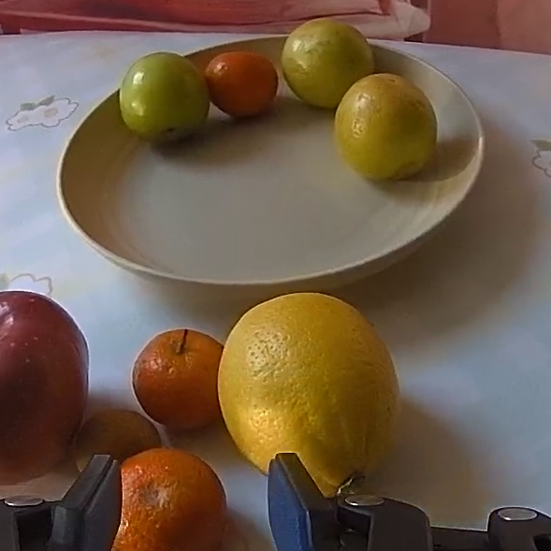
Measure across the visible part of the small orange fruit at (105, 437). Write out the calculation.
Actual span ≈ 2.8 cm
Edge pixels: (72, 451), (149, 420)
Span in the image = √((149 − 72)² + (451 − 420)²) = 83 px
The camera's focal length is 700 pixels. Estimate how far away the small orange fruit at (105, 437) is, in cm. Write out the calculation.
Depth = focal length × actual span ÷ span in the image = 700 × 2.8 ÷ 83 = 23.6 cm
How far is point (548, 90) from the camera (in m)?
0.347
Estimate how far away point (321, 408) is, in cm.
18.6
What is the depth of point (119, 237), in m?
0.311
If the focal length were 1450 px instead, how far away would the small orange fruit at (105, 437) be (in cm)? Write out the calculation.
Depth = focal length × actual span ÷ span in the image = 1450 × 2.8 ÷ 83 = 48.9 cm
